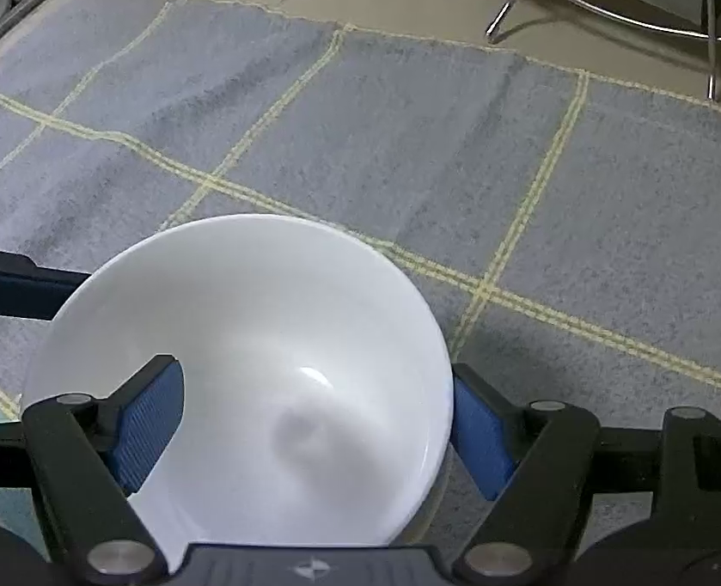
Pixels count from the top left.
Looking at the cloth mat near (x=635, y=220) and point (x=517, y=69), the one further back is point (x=517, y=69).
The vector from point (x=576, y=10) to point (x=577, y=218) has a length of 181 millimeters.
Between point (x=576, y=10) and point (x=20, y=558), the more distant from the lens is point (x=576, y=10).
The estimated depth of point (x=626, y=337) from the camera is 249 millimeters.
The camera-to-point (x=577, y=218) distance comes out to 284 millimeters.
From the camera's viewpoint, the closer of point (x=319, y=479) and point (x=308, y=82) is point (x=319, y=479).
